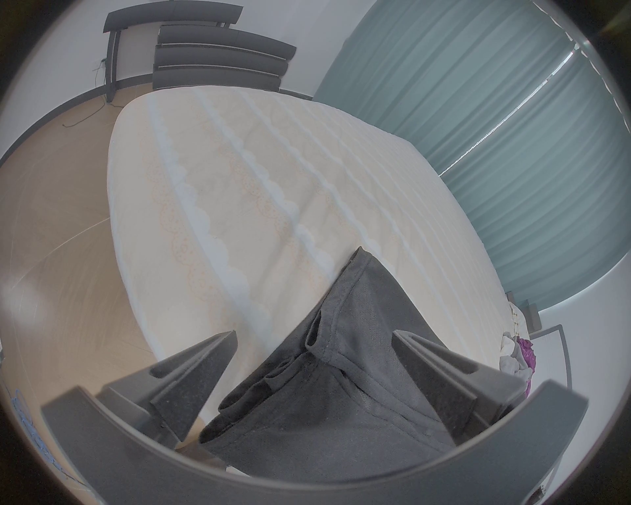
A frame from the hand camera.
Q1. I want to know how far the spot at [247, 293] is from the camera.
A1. 11.4 cm or so.

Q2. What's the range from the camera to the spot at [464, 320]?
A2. About 26.3 cm.

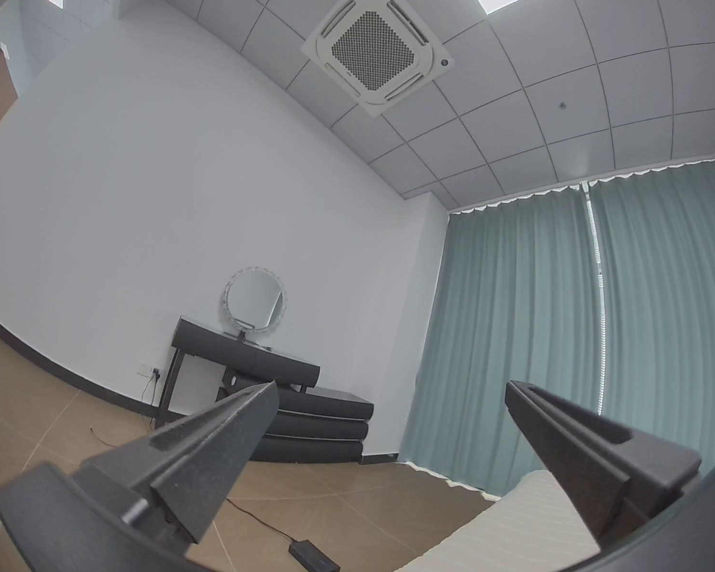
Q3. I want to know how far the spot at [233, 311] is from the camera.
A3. 179.6 cm or so.

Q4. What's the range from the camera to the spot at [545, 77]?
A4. About 109.9 cm.

